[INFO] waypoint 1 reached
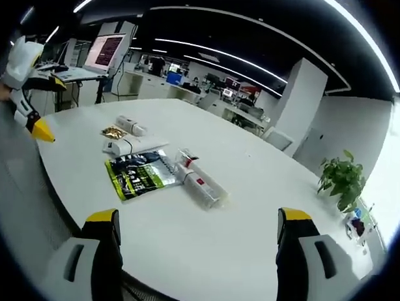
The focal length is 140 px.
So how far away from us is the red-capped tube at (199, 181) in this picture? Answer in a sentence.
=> The depth is 28.3 cm.
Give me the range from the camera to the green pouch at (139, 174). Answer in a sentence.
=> I'd estimate 26.3 cm.
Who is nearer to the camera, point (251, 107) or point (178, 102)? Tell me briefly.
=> point (178, 102)
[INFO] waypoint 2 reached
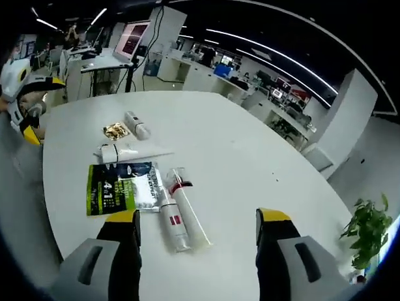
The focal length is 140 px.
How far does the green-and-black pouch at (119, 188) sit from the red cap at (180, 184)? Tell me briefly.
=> Looks like 12.1 cm.
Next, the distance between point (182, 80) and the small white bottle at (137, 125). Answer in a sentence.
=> It comes to 370.8 cm.
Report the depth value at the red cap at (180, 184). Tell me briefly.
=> Somewhere near 25.0 cm.
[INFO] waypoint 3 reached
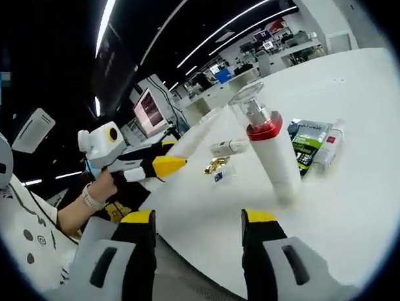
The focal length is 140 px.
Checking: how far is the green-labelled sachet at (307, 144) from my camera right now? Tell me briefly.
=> Somewhere near 21.0 cm.
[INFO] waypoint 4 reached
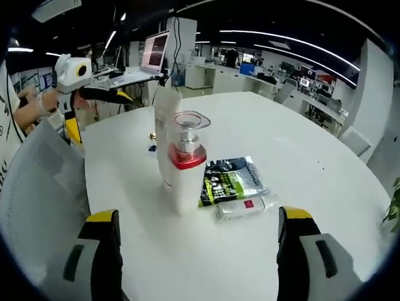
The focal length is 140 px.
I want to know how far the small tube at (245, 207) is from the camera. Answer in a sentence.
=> The depth is 20.4 cm.
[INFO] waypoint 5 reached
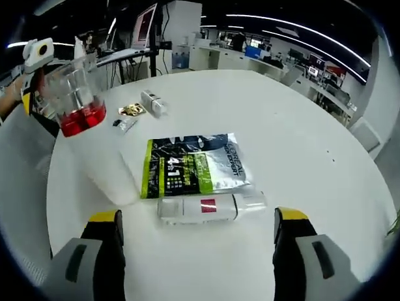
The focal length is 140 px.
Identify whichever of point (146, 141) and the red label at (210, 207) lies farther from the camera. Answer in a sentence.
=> It would be point (146, 141).
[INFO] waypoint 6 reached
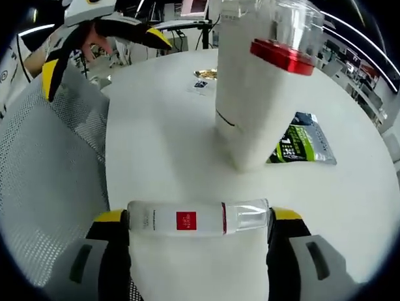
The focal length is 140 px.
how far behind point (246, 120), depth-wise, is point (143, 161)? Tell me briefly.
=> Around 5.7 cm deeper.
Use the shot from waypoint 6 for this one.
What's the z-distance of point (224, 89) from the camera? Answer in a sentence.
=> Its depth is about 12.8 cm.
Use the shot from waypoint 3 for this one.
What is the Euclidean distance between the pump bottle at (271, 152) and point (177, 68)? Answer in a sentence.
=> That's roughly 567.6 cm.
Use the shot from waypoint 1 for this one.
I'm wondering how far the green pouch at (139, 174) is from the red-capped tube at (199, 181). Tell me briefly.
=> About 12.8 cm apart.
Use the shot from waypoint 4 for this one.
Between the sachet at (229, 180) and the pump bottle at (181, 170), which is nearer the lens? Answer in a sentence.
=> The pump bottle is nearer the lens.
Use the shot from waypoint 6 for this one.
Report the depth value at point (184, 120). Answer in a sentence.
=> It's about 20.0 cm away.
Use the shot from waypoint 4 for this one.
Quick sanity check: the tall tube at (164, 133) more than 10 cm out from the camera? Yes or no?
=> Yes.
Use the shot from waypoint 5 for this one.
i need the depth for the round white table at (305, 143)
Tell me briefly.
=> 27.4 cm.
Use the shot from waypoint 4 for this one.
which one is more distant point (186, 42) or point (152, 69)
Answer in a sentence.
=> Point (186, 42) is further away.
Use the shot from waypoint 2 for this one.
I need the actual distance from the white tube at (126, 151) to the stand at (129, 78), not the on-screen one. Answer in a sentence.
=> I get 65.9 cm.
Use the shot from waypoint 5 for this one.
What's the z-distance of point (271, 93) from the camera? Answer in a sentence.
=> I'd say 51.7 cm.
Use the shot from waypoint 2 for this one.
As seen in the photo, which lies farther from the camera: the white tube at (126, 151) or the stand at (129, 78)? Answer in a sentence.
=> It would be the stand.
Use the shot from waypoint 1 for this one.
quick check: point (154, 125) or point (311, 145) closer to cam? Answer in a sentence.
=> The nearer one is point (154, 125).
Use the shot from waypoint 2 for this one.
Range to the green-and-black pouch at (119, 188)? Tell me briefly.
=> 22.4 cm.
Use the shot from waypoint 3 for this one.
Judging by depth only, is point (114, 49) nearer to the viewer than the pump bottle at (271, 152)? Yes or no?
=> No.
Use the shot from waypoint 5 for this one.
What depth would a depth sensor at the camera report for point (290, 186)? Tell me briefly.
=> 18.6 cm.
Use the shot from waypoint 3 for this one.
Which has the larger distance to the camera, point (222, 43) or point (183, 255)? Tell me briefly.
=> Probably point (222, 43).
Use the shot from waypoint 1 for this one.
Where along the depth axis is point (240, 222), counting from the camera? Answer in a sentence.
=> Point (240, 222) sits about 25.6 cm away.
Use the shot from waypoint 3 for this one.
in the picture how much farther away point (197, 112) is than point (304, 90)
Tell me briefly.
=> 337.8 cm farther.
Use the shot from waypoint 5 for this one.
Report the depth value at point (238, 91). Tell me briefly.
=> Roughly 45.3 cm.
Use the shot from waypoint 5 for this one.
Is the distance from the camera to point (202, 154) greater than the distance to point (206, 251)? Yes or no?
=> Yes.
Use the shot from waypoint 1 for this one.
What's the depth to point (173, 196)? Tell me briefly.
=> Approximately 25.7 cm.
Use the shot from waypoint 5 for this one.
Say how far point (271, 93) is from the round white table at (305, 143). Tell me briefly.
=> 34.5 cm
